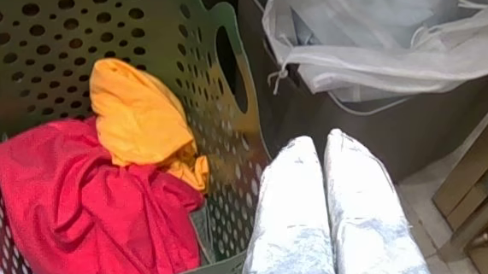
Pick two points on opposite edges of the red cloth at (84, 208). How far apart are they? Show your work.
Physical size ≈ 19.1 cm
Edges: (13, 235), (173, 176)
Size in the image = sqrt((173 - 13)^2 + (235 - 176)^2) = 171 px
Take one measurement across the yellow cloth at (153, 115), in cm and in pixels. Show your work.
Physical size ≈ 10.8 cm
Edges: (138, 163), (163, 84)
Size in the image = sqrt((163 - 138)^2 + (163 - 84)^2) = 83 px
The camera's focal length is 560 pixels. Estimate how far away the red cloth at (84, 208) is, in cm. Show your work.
Distance = focal length * physical size / size in the image = 560 * 19.1 / 171 = 62.5 cm
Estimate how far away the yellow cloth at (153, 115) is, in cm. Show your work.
Distance = focal length * physical size / size in the image = 560 * 10.8 / 83 = 72.9 cm
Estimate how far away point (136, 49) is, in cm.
71.2
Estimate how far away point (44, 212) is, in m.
0.61
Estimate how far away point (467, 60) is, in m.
0.56
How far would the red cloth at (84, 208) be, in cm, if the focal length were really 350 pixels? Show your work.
Distance = focal length * physical size / size in the image = 350 * 19.1 / 171 = 39.1 cm
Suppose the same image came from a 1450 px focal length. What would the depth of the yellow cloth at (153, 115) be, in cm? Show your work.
Distance = focal length * physical size / size in the image = 1450 * 10.8 / 83 = 188.7 cm
